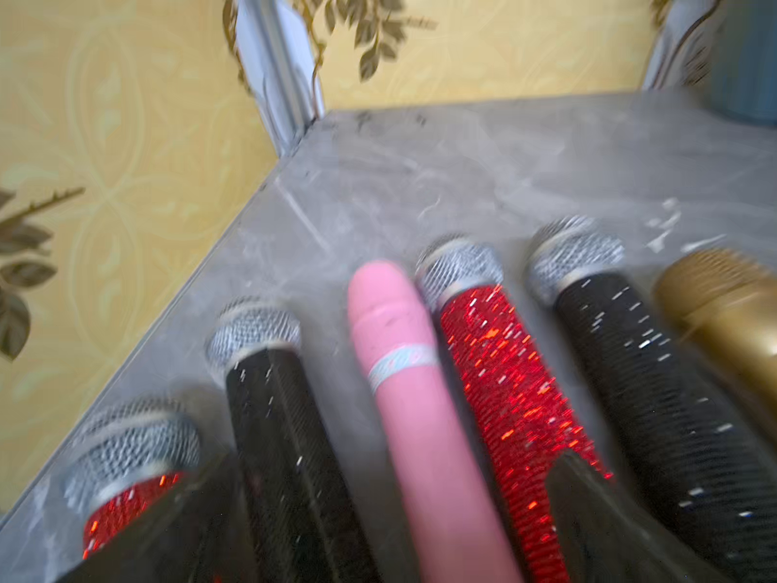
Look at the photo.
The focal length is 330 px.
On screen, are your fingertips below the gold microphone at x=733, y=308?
yes

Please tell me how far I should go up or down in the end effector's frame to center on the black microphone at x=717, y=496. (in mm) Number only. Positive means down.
18

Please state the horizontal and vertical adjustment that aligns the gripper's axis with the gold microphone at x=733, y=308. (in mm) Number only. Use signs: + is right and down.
153, -13

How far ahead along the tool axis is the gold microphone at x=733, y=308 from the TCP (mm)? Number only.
62

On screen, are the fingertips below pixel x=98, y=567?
no

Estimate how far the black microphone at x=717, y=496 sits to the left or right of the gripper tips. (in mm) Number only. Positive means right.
107

